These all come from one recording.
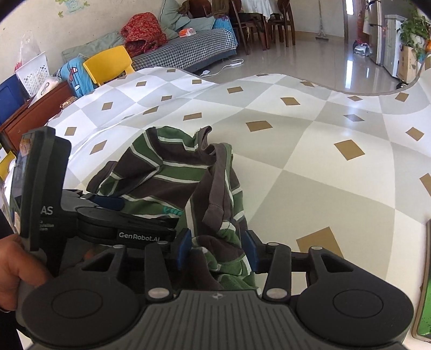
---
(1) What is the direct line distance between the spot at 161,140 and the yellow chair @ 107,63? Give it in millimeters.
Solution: Approximately 947 mm
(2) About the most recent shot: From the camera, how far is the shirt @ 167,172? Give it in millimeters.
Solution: Approximately 286 mm
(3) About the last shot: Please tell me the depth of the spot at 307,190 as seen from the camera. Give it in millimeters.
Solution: Approximately 242 mm
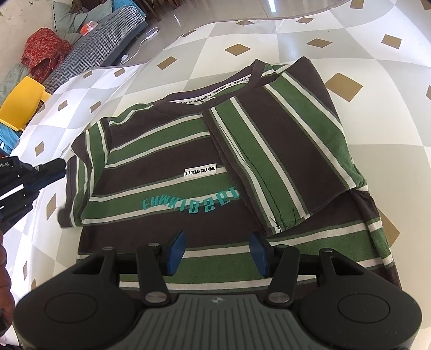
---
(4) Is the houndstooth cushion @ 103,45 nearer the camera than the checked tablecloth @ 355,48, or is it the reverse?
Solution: The checked tablecloth
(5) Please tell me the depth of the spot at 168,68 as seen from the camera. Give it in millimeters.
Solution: Approximately 426 mm
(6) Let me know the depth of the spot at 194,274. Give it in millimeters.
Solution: Approximately 175 mm
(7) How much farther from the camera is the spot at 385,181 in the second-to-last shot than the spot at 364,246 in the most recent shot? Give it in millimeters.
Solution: 85 mm
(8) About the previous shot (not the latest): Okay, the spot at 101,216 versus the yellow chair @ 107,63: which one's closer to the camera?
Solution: The spot at 101,216
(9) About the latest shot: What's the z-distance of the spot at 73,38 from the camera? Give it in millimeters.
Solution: Approximately 1180 mm
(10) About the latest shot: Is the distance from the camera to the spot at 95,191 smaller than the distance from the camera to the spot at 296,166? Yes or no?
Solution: No
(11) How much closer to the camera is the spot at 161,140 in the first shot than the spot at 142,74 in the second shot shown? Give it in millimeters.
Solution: 170 mm
